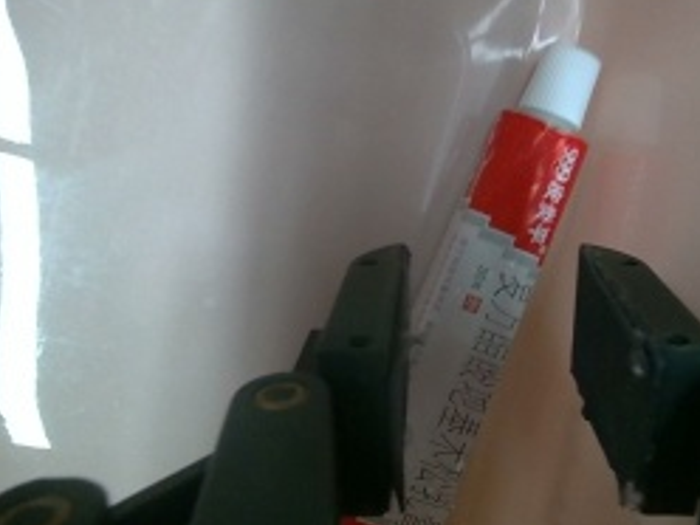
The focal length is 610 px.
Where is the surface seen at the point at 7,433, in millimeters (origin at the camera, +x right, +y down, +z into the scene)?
(-68, 34, 132)

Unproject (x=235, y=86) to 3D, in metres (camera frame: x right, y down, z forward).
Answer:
(-0.023, -0.037, 0.130)

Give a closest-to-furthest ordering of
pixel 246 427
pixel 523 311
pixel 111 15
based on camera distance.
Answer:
pixel 246 427 → pixel 111 15 → pixel 523 311

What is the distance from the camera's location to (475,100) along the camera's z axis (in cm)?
14.2

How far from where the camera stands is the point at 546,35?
0.142m

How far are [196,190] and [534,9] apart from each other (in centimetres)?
8.9

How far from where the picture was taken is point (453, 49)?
13.8 centimetres

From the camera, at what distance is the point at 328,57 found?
0.438 ft

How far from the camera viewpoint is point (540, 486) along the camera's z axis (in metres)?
0.158

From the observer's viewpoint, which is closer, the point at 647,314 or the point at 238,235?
the point at 647,314

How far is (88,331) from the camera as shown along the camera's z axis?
5.21 inches

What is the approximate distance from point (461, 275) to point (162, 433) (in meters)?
0.074

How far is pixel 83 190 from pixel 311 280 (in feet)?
0.161

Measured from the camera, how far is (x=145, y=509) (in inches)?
2.51

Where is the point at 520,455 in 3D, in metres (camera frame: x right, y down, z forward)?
(0.045, 0.051, 0.156)

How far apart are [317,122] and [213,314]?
0.047m

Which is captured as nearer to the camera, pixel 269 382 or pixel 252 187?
pixel 269 382

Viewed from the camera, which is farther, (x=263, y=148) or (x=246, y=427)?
(x=263, y=148)

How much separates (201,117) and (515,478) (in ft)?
0.382

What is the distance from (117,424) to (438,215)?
84 mm

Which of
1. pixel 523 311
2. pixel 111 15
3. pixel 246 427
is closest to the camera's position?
pixel 246 427

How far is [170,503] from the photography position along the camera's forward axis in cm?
6.5

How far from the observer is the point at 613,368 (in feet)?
0.273
